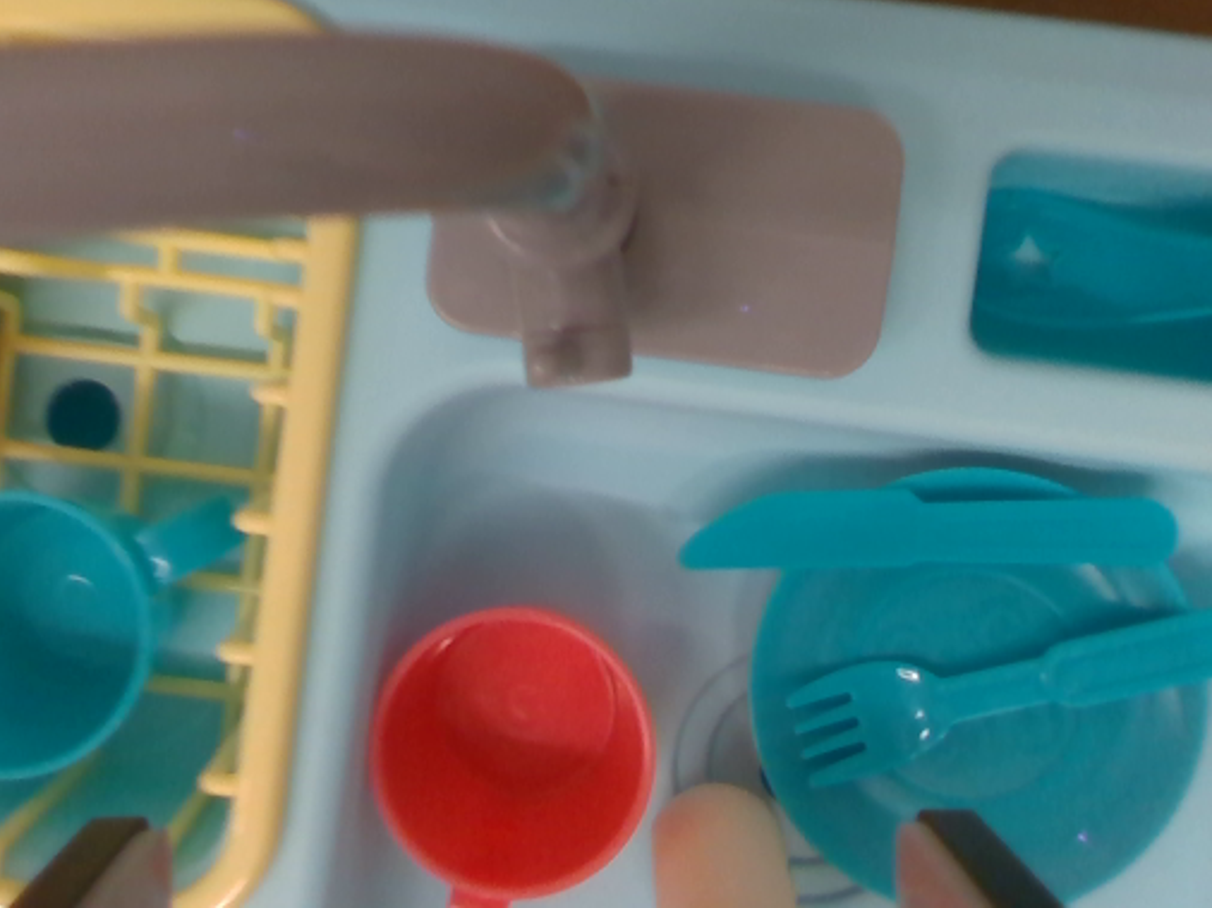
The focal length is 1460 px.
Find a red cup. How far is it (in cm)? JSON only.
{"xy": [513, 729], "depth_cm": 34.1}
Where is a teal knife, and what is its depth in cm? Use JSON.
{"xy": [853, 525], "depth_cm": 32.4}
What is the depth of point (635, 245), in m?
0.264
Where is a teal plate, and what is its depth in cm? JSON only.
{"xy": [1079, 787], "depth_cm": 32.7}
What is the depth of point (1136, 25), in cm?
37.9
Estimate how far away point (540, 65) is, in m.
0.155
